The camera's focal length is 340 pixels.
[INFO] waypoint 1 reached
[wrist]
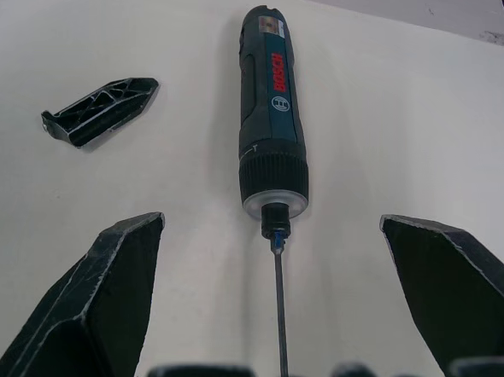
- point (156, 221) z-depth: 9cm
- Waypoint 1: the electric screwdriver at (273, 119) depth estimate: 17cm
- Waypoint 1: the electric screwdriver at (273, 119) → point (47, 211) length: 12cm
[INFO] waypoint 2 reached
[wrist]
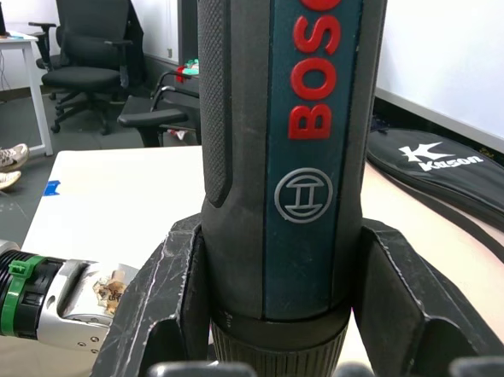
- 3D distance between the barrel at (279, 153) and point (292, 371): 5cm
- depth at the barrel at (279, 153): 6cm
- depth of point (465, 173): 56cm
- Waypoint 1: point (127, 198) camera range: 17cm
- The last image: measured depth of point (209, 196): 7cm
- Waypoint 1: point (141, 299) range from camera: 8cm
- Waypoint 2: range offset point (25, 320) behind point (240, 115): 16cm
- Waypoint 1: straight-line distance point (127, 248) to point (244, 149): 10cm
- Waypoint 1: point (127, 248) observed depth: 7cm
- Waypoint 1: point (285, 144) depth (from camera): 16cm
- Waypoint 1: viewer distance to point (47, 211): 16cm
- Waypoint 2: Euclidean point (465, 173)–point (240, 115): 62cm
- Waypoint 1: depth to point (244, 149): 17cm
